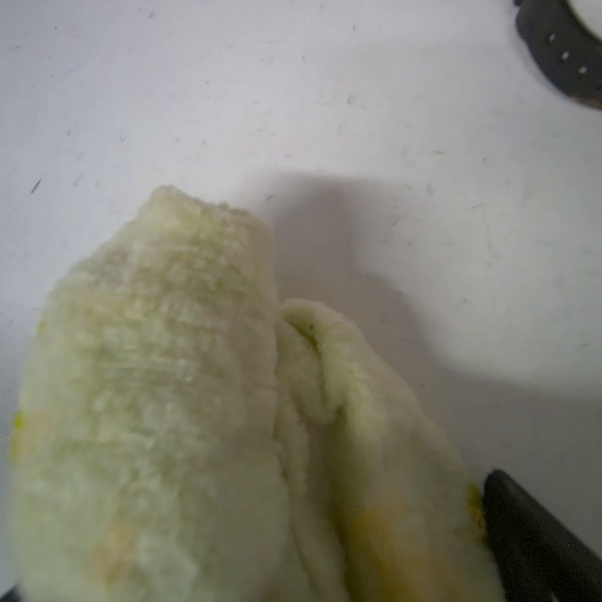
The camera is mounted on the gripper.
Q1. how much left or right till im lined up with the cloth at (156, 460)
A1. I'd say 0.026 metres to the left.

